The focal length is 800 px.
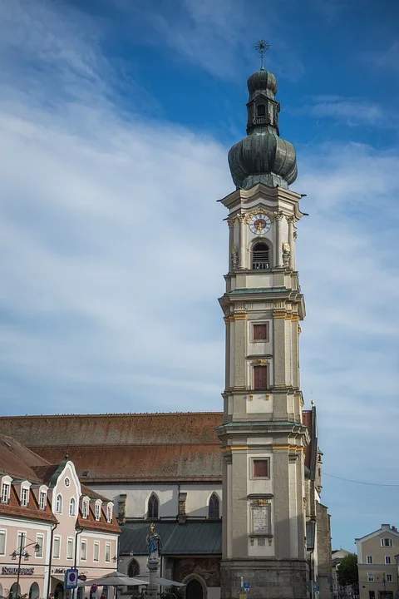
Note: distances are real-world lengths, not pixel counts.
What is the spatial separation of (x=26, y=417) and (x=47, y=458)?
5.89m

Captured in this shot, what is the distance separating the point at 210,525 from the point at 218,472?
3.97m

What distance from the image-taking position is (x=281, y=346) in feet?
166

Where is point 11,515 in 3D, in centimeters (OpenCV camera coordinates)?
(-959, 1099, 4081)

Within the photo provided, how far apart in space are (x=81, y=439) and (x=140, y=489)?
23.5 ft

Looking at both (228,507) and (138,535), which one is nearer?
(228,507)

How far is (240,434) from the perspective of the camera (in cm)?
4906

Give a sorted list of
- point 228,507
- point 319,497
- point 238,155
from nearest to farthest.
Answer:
point 228,507
point 238,155
point 319,497

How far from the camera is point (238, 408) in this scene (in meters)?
49.9

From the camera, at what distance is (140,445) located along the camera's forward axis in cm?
6366

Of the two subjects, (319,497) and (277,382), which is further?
(319,497)

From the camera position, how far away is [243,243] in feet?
177

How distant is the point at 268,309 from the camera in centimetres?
5181

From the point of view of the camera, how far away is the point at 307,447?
66188mm

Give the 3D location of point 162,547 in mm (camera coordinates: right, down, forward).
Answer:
(-2558, 17157, 55406)

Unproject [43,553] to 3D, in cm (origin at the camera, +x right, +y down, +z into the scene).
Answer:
(-852, 1388, 4378)

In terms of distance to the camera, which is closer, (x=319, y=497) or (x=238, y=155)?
(x=238, y=155)

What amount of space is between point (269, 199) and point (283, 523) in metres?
21.4

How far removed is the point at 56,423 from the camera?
219 feet

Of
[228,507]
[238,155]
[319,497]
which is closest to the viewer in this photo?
[228,507]

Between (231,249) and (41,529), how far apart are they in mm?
22080

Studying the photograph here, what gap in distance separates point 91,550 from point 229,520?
915cm

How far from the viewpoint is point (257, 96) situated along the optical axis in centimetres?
5884
